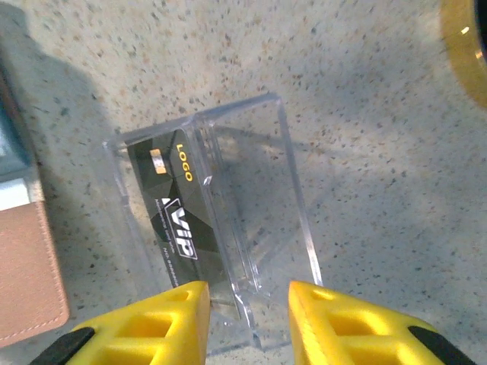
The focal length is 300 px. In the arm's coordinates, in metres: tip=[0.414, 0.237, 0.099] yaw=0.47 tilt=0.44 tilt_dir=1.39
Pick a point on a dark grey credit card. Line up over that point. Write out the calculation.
Dark grey credit card: at (161, 159)
Going straight down, the gripper lands at: (227, 259)
Gap right in the image ~ -0.025 m
Gap up in the image ~ 0.042 m
Image right, in the arm's axes = (cos(yaw), sin(yaw)) = (cos(0.47), sin(0.47)) = (0.892, 0.453)
Image up, in the arm's axes = (-sin(yaw), cos(yaw)) = (-0.453, 0.892)
Move = gap right * image right + gap up * image up = -0.025 * (0.892, 0.453) + 0.042 * (-0.453, 0.892) = (-0.041, 0.026) m
Target = tip + move = (0.414, 0.237) + (-0.041, 0.026) = (0.373, 0.263) m
Length of the move = sqrt((-0.041)**2 + 0.026**2) = 0.049 m
Lined up before moving (within 0.02 m)? 0.049 >= 0.02, so no
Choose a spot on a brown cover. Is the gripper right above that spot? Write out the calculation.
Brown cover: at (33, 296)
Going straight down, the gripper lands at: (227, 259)
Gap right in the image ~ -0.084 m
Gap up in the image ~ -0.018 m
Image right, in the arm's axes = (cos(yaw), sin(yaw)) = (cos(0.47), sin(0.47)) = (0.892, 0.453)
Image up, in the arm's axes = (-sin(yaw), cos(yaw)) = (-0.453, 0.892)
Move = gap right * image right + gap up * image up = -0.084 * (0.892, 0.453) + (-0.018) * (-0.453, 0.892) = (-0.067, -0.054) m
Target = tip + move = (0.414, 0.237) + (-0.067, -0.054) = (0.347, 0.183) m
Length of the move = sqrt((-0.067)**2 + (-0.054)**2) = 0.086 m
Lined up (within 0.02 m)? 0.086 >= 0.02, so no
